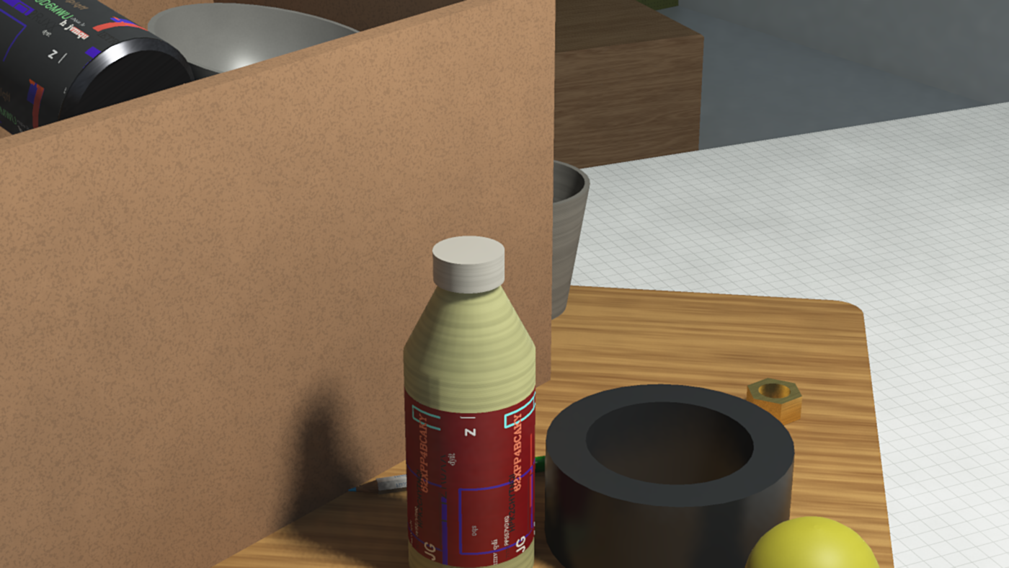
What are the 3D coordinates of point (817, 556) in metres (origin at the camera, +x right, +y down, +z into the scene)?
(0.125, 0.109, 0.688)

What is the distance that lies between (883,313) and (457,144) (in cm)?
32.4

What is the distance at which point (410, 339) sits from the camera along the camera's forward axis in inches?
28.76

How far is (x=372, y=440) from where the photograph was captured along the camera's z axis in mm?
837

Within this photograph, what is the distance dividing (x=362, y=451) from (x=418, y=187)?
0.132 metres

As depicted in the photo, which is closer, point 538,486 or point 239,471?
point 239,471

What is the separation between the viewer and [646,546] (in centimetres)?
74.1

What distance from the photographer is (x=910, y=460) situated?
861 mm

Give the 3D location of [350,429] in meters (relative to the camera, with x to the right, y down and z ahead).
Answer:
(-0.073, 0.070, 0.823)

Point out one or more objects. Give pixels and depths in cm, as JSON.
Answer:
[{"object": "nut", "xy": [777, 398], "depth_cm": 89.1}, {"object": "bottle", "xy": [470, 417], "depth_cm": 71.7}]

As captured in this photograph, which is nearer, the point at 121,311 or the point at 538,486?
the point at 121,311

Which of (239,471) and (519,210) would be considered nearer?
(239,471)

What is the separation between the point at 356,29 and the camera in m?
0.938

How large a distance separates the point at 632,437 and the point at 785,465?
3.41 inches

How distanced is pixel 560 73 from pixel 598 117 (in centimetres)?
11.8

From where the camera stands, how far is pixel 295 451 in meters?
0.797

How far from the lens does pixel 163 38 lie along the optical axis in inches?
34.14

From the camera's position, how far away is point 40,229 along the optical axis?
652 mm
